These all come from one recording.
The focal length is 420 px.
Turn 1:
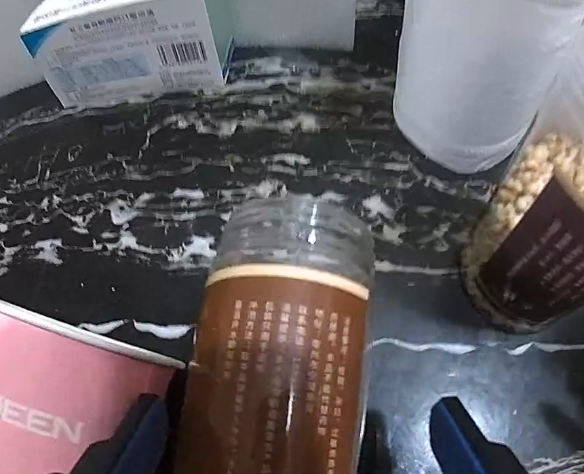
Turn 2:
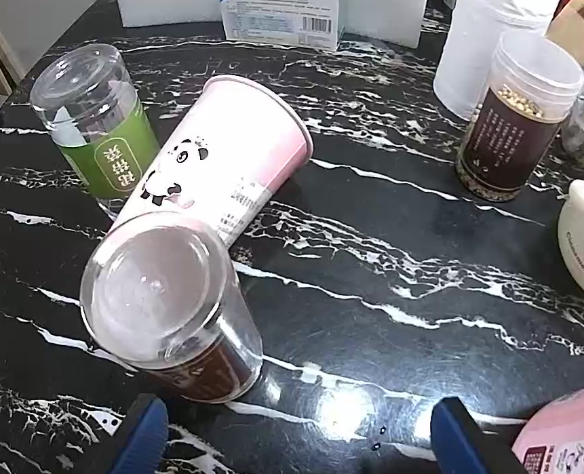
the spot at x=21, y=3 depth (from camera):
654mm
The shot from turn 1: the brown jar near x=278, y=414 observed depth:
99mm
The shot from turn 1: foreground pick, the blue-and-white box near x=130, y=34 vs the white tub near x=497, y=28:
The white tub
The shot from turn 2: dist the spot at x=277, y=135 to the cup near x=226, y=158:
35mm
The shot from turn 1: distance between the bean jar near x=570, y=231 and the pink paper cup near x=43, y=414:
151mm
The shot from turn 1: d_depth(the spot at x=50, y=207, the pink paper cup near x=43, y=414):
126mm
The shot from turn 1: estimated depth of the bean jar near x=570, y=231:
98mm
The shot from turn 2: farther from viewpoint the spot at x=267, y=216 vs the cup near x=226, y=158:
The spot at x=267, y=216
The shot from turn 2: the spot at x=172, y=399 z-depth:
232mm
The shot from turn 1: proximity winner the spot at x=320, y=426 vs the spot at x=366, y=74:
The spot at x=320, y=426
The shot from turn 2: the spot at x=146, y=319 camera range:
138mm
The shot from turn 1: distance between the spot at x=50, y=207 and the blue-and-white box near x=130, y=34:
108mm
